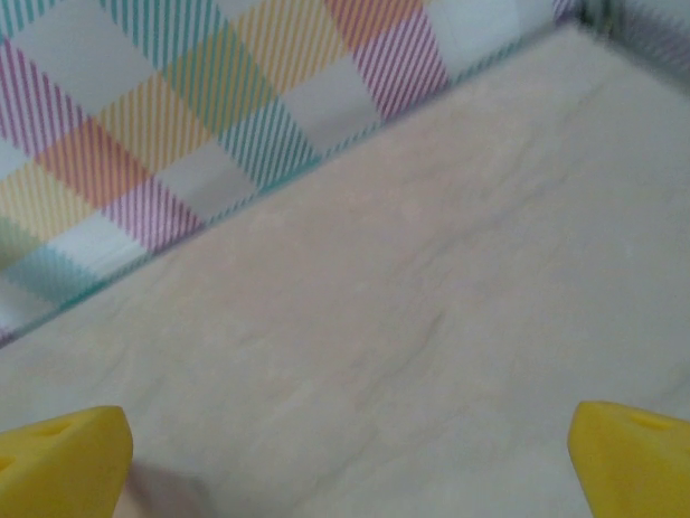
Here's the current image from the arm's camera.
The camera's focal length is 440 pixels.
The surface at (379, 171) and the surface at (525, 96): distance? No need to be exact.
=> 16 centimetres
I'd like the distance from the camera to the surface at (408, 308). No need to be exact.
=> 34 centimetres
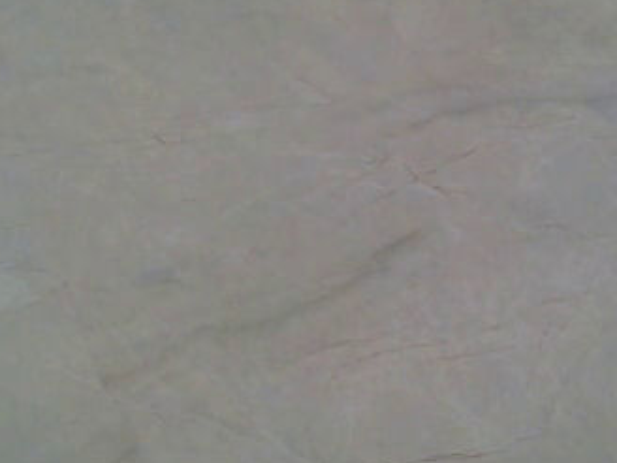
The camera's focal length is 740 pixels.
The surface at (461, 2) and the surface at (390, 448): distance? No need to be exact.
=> 19 centimetres
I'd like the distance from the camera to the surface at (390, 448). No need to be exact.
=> 17 centimetres
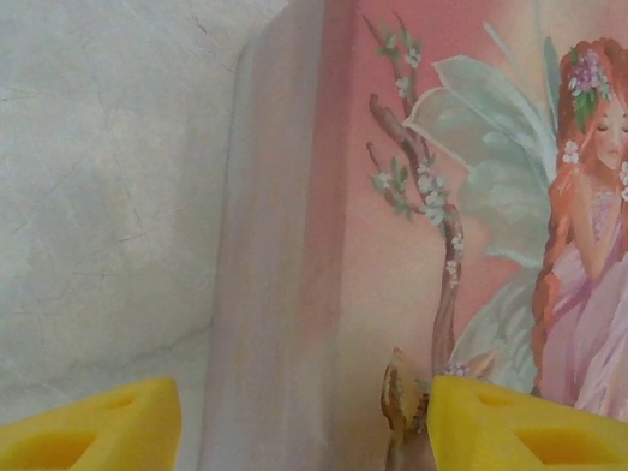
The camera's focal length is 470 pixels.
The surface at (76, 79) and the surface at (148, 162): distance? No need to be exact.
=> 3 centimetres
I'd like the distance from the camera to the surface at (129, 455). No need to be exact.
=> 7 centimetres
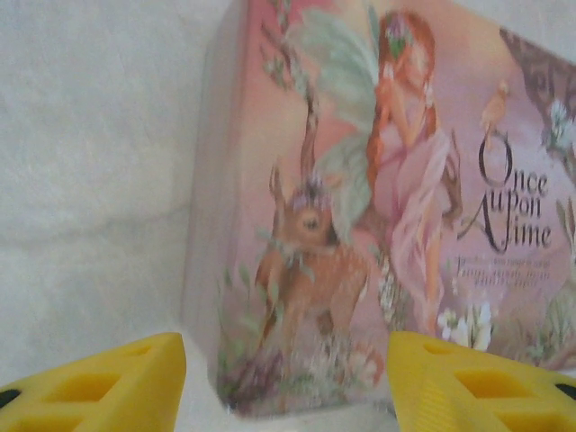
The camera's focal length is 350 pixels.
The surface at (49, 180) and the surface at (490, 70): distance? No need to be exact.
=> 22 centimetres
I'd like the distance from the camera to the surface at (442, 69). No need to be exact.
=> 16 centimetres
